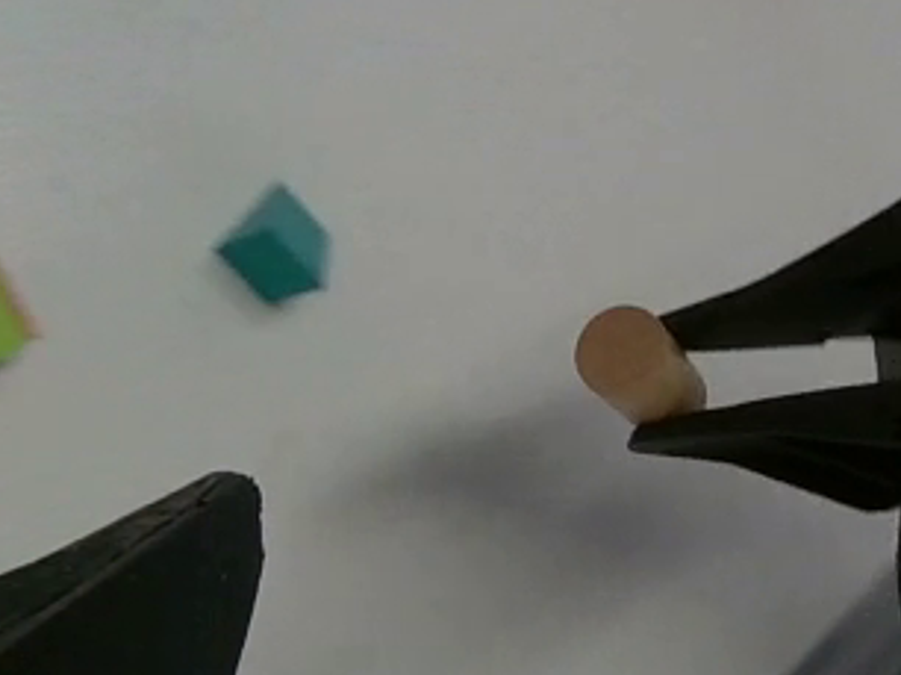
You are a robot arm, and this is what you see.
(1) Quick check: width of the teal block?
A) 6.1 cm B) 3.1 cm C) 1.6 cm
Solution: B
